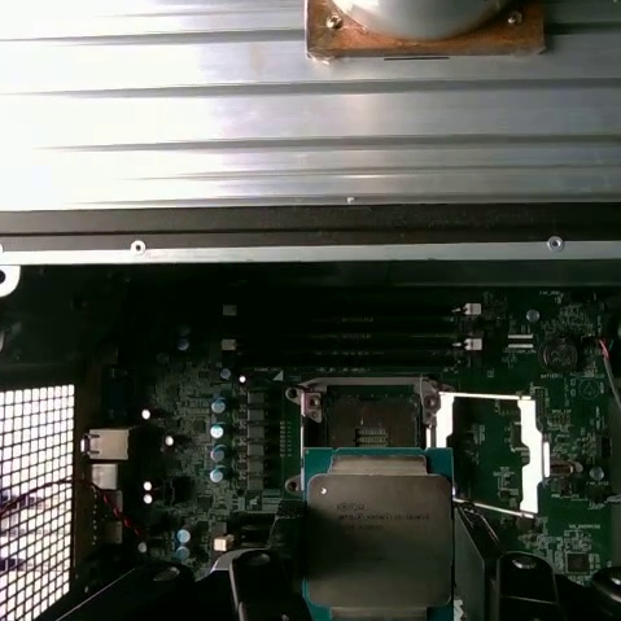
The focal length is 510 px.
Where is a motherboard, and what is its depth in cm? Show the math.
Pixel: (234, 383)
Edges: (127, 428), (609, 436)
Size in pixels = √((609 - 127)² + (436 - 428)²) = 482 px
Actual size ≈ 28.4 cm
Depth = focal length · actual size / size in pixels = 510 · 28.4 / 482 = 30.0 cm
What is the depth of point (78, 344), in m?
0.25
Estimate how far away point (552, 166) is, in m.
0.33
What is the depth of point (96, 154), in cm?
34.4
